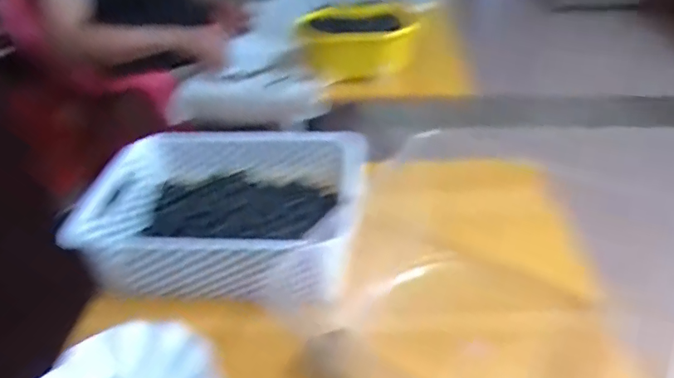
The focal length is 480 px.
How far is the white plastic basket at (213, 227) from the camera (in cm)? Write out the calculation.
Edges: (66, 217), (356, 217)
Actual size ≈ 36.9 cm
Size in the image = 356 - 66 = 290 px
Distance from the camera = focal length * actual size / size in the image = 480 * 36.9 / 290 = 61.1 cm
